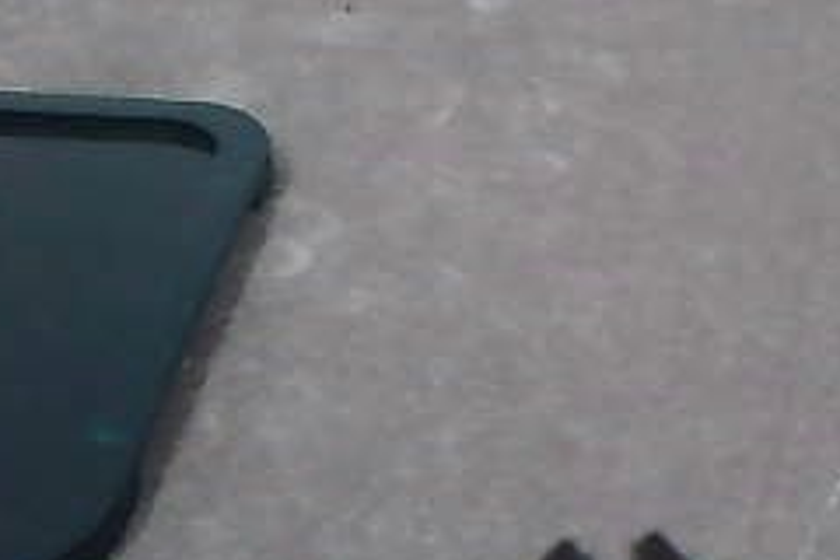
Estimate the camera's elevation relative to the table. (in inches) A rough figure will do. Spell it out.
eight inches

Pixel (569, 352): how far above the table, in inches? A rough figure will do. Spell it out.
zero inches

